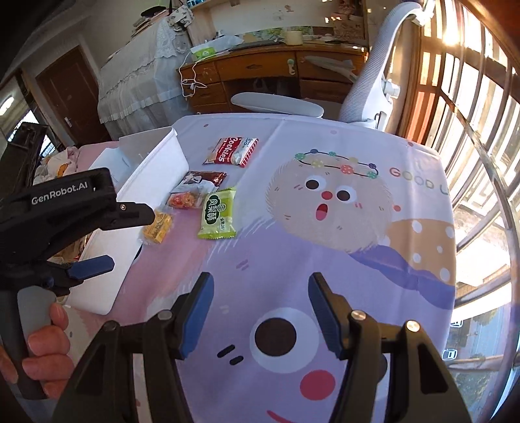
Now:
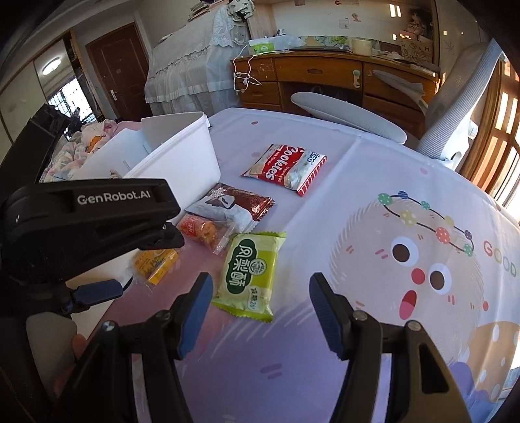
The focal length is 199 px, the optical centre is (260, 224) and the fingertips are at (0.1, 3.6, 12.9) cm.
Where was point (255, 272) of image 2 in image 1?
[220, 210]
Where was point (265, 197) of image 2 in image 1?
[220, 172]
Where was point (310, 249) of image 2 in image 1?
[251, 193]
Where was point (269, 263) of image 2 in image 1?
[228, 203]
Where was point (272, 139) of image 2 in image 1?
[220, 135]
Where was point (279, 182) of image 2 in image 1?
[227, 161]
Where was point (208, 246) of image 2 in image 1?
[191, 206]
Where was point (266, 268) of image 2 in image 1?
[227, 206]
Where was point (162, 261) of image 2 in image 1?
[163, 224]
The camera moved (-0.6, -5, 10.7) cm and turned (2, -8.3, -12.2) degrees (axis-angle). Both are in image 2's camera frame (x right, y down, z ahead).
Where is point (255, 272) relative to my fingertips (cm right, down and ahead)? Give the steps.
In image 1: (220, 210)
Lens distortion: small
Corrected for the turn = (220, 210) rotated by (-2, 8.3, 12.2) degrees = (252, 212)
Parallax in y = 212 - 272 = -60 px
Pixels from centre = 212 - 224 = -12 px
Depth = (focal length · move down - pixels from centre · move ahead) / parallax = (199 · (-5) - (-12) · 10.7) / (-60) = (-995 - (-128.4)) / (-60) = -866.6 / (-60) = 14.4 cm
Right of the camera = (x - centre x) · depth / focal length = (255 - 260) · 14.4 / 199 = -0.4 cm
Down from the camera = (y - centre y) · depth / focal length = (272 - 224) · 14.4 / 199 = 3.5 cm
From the fingertips = (right, down, depth) - fingertips = (-0.4, 3.5, 14.4) - (0.1, 3.6, 12.9) = (-0.5, -0.1, 1.5) cm
Between the fingers? maybe
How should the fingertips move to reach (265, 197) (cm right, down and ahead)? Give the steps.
In image 1: (220, 172)
Lens distortion: too large to triangulate
Depth by eye ≈ 19.6 cm
Right of the camera = (x - centre x) · depth / focal length = (265 - 260) · 19.6 / 199 = 0.5 cm
Down from the camera = (y - centre y) · depth / focal length = (197 - 224) · 19.6 / 199 = -2.7 cm
From the fingertips = (right, down, depth) - fingertips = (0.5, -2.7, 19.6) - (0.1, 3.6, 12.9) = (0.4, -6.3, 6.7) cm
Between the fingers? no
